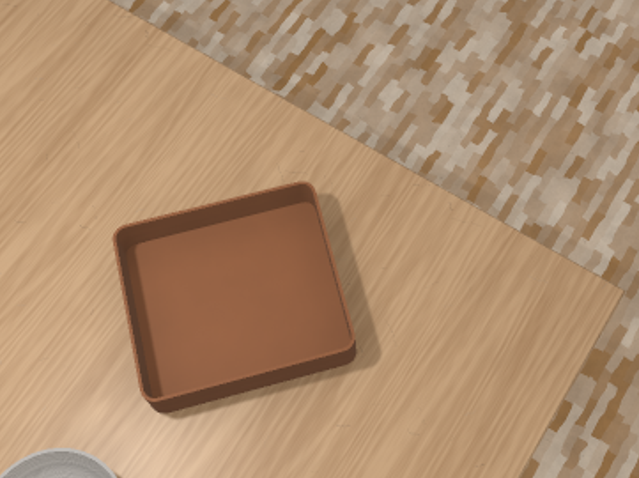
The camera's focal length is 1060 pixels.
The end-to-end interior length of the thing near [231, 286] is 0.181 m.
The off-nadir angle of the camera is 23 degrees.
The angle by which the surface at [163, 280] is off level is 0 degrees.
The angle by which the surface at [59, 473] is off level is 42 degrees.
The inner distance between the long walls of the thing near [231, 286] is 0.161 m.
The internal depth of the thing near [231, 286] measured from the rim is 0.041 m.
